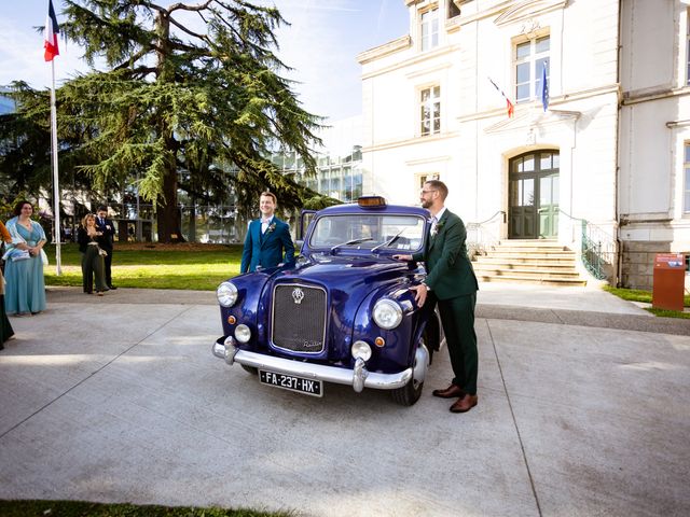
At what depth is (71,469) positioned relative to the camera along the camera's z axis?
2.53m

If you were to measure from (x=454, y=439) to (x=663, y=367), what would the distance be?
3067mm

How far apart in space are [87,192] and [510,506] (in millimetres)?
27781

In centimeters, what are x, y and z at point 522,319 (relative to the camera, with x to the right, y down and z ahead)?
(292, 100, 640)

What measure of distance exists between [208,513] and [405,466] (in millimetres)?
1233

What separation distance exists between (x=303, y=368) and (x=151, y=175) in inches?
620

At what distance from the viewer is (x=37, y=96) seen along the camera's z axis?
766 inches

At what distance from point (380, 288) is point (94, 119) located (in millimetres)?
19750

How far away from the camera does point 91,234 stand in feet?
26.0

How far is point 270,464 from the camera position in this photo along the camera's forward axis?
258 centimetres

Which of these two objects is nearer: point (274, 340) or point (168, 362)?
point (274, 340)

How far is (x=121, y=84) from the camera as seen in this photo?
17.9 meters

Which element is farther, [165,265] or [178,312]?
[165,265]

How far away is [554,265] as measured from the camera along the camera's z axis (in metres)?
11.0

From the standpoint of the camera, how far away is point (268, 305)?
3.38m

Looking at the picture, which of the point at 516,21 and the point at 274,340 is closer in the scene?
the point at 274,340

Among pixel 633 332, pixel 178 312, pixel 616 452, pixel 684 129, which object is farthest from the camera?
pixel 684 129

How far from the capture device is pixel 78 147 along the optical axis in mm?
19406

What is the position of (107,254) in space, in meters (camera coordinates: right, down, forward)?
(-5.28, -0.08, 8.62)

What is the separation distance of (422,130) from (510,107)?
16.0 feet

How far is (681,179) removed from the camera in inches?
445

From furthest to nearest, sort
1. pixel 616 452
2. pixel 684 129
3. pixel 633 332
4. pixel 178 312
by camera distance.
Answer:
1. pixel 684 129
2. pixel 178 312
3. pixel 633 332
4. pixel 616 452

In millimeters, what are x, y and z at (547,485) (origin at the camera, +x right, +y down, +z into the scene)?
(1245, 1398, 2393)
